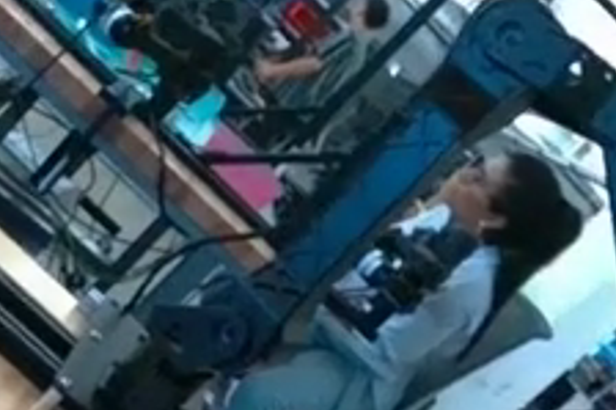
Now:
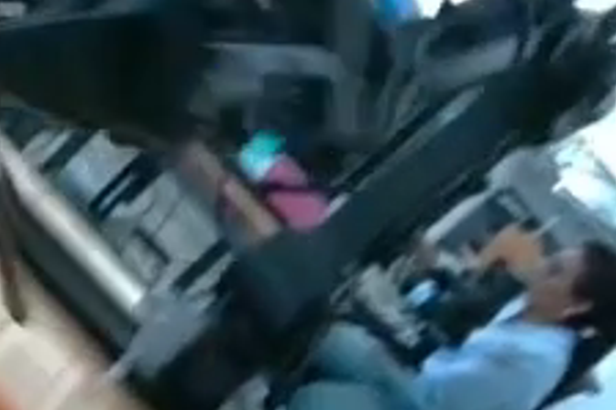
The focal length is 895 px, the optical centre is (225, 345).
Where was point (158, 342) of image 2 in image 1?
[92, 361]
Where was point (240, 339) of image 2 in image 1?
[185, 356]
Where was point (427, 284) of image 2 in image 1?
[378, 252]
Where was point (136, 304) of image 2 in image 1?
[67, 317]
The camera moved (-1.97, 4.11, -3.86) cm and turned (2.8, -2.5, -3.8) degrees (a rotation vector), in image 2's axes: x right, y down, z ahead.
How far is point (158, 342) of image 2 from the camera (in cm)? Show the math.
Same point in image 1: (92, 361)
Lens distortion: small
Corrected for the turn = (92, 361) rotated by (-2.8, 2.5, 3.8) degrees = (129, 397)
Shift in y = 397 − 342 = 55 px
Pixels from centre = 397 − 345 = 52 px
Depth = (focal length × move down − pixels from centre × move ahead) / shift = (895 × 4.11 − 52 × (-3.86)) / 55 = (3678.45 − (-200.72)) / 55 = 3879.17 / 55 = 70.5 cm
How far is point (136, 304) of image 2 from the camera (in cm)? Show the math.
Same point in image 1: (67, 317)
Lens distortion: small
Corrected for the turn = (67, 317) rotated by (-2.8, 2.5, 3.8) degrees = (108, 352)
Shift in y = 352 − 304 = 48 px
Pixels from centre = 352 − 345 = 7 px
Depth = (focal length × move down − pixels from centre × move ahead) / shift = (895 × 4.11 − 7 × (-3.86)) / 48 = (3678.45 − (-27.02)) / 48 = 3705.47 / 48 = 77.2 cm
